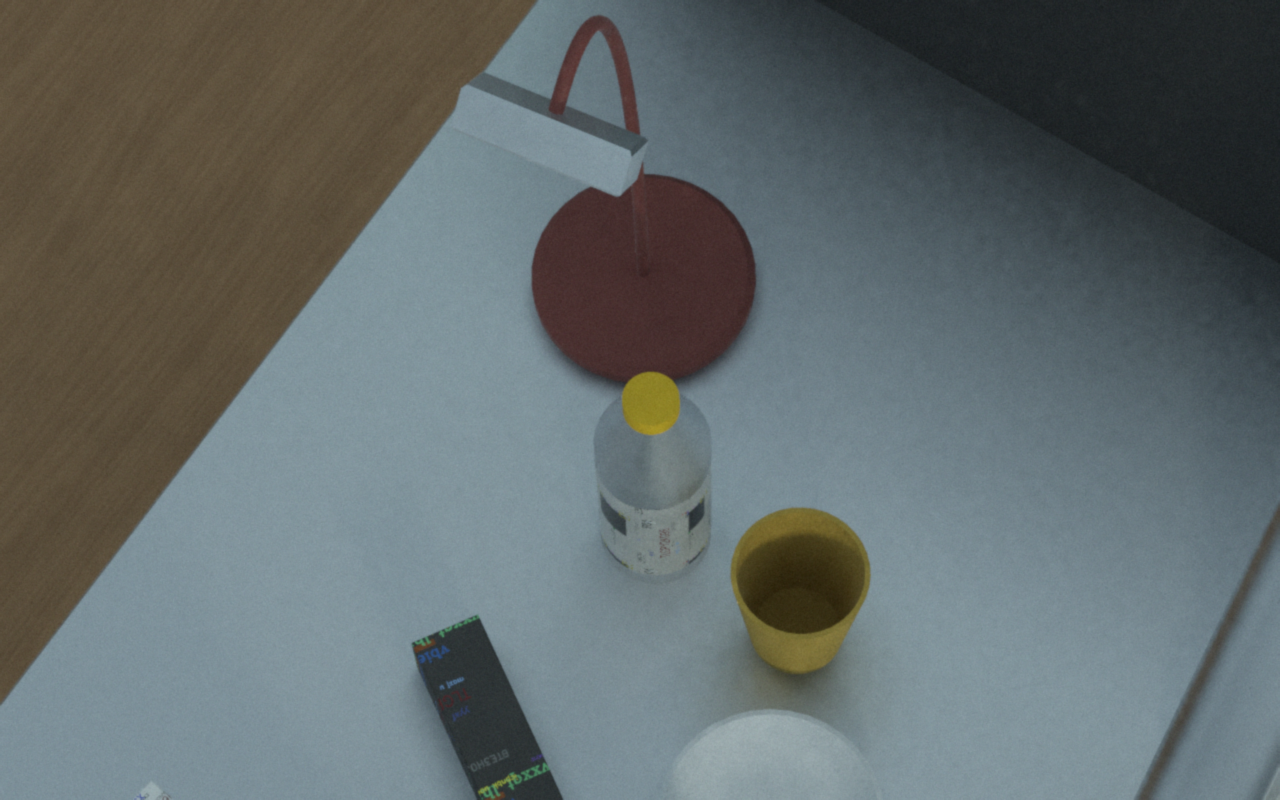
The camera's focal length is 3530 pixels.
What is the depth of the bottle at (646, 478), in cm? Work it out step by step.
Actual size ≈ 6.2 cm
Edge pixels: (596, 478), (711, 478)
Apparent size = 711 - 596 = 115 px
Distance from the camera = focal length * actual size / apparent size = 3530 * 6.2 / 115 = 190.3 cm
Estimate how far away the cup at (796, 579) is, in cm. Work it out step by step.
Actual size ≈ 8.9 cm
Edge pixels: (758, 653), (831, 515)
Apparent size = sqrt((831 - 758)^2 + (653 - 515)^2) = 156 px
Distance from the camera = focal length * actual size / apparent size = 3530 * 8.9 / 156 = 201.4 cm
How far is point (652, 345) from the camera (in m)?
2.033
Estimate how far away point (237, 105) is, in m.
2.851
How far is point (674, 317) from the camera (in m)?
2.040
